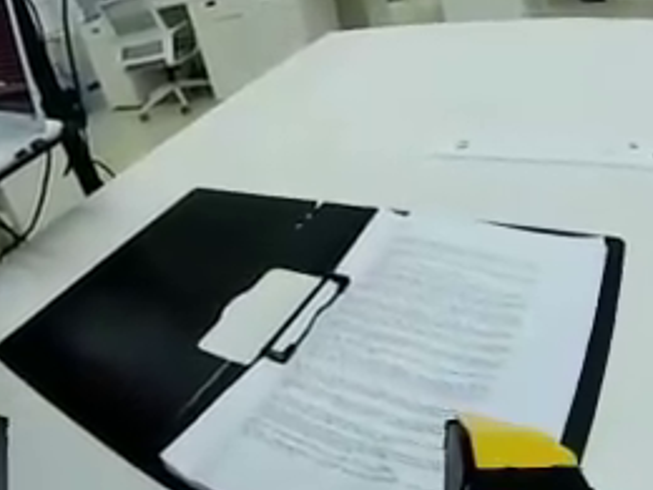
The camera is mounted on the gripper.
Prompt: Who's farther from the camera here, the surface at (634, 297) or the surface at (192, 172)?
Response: The surface at (192, 172).

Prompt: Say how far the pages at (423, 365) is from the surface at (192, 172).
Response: 46.8 centimetres.

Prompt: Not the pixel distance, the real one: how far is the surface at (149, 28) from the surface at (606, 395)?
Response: 340.7 centimetres.

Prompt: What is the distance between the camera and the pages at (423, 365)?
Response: 34.0 centimetres.

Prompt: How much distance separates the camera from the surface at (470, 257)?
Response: 41.9 centimetres.

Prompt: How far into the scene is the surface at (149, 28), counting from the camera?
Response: 307.5 centimetres.

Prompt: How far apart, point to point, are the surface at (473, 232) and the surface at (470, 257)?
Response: 3.4 centimetres.

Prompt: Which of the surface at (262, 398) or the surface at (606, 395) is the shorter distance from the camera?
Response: The surface at (606, 395).

